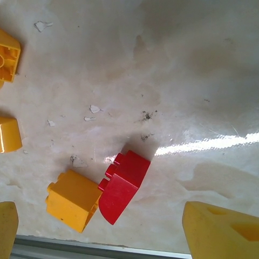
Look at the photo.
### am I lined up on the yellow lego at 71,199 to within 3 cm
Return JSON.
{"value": false}

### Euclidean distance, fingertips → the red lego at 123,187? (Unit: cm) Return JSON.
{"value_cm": 5.1}

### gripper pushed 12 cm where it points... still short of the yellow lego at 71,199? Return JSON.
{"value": false}

